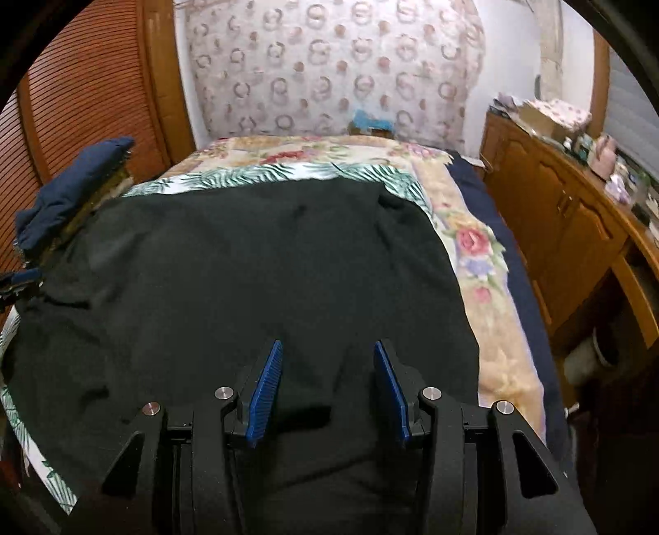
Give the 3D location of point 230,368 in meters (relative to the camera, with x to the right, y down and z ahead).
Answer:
(-0.059, 0.050, 0.138)

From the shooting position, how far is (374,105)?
1655mm

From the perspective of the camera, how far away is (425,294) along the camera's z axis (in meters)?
0.181

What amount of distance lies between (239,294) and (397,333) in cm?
11.0

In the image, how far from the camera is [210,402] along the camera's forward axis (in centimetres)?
6.9

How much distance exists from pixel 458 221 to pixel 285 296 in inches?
27.56

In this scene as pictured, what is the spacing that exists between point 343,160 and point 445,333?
1108 mm

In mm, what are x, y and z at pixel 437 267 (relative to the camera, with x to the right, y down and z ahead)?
(84, -11, 197)

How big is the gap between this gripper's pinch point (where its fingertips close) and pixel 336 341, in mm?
26

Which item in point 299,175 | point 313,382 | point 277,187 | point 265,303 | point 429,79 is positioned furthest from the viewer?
point 429,79

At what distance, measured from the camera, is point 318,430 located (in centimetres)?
12.0

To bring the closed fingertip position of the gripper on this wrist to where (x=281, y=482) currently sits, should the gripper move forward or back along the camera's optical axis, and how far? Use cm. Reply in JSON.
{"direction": "back", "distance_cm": 3.1}

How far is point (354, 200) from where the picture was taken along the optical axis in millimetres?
260

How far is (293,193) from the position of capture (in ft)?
0.886

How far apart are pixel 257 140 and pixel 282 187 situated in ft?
4.371

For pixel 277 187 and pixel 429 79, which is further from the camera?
pixel 429 79

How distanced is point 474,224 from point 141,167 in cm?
150.2

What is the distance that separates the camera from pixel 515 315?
1.531 feet

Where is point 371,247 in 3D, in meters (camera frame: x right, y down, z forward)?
(0.033, -0.028, 0.215)

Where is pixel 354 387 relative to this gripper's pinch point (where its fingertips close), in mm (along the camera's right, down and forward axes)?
(11, 22, 8)

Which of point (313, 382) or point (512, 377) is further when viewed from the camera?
point (512, 377)

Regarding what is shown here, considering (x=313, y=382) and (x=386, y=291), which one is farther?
(x=386, y=291)

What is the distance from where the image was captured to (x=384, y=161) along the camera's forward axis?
1.095 metres

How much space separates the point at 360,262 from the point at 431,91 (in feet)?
6.611

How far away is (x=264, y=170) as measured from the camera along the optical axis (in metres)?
0.362

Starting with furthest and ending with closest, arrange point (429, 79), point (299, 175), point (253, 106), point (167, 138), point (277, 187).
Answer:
point (253, 106) > point (429, 79) > point (167, 138) > point (299, 175) > point (277, 187)

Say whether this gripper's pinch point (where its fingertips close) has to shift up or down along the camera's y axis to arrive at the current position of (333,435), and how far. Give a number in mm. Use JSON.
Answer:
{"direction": "down", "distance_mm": 43}
